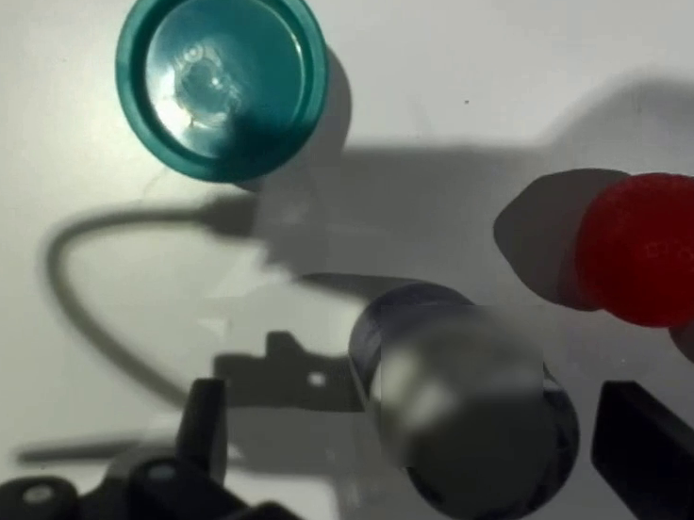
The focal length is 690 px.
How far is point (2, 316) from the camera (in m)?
0.23
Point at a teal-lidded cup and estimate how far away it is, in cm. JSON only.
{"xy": [223, 72], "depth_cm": 16.7}
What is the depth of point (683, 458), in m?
0.13
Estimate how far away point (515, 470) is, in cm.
14.9
